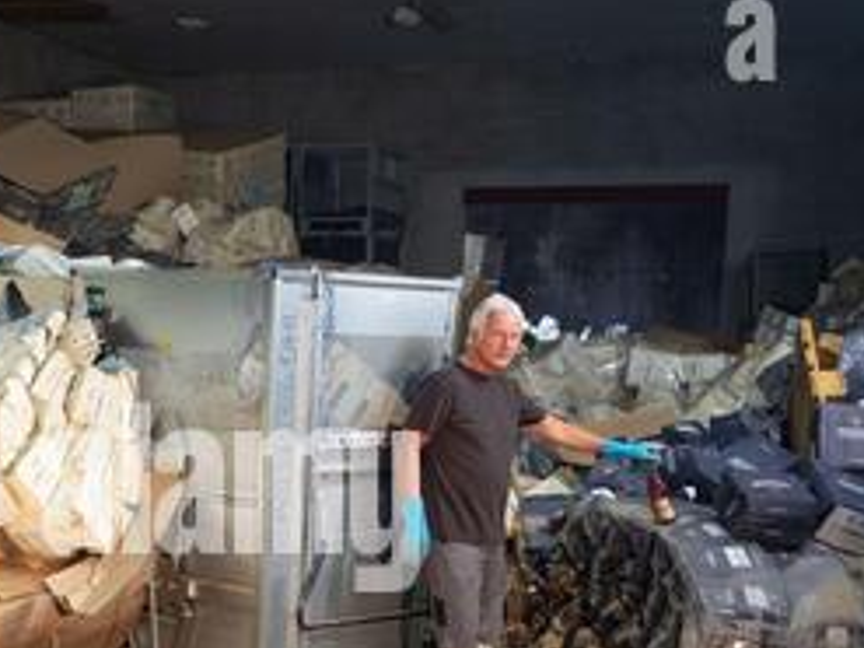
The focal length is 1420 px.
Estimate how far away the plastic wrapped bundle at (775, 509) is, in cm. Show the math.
Endpoints: (715, 507), (821, 507)
Real size: about 37.3 cm
Apparent size = 821 - 715 = 106 px
Distance from the camera = focal length * real size / apparent size = 1420 * 37.3 / 106 = 499.7 cm
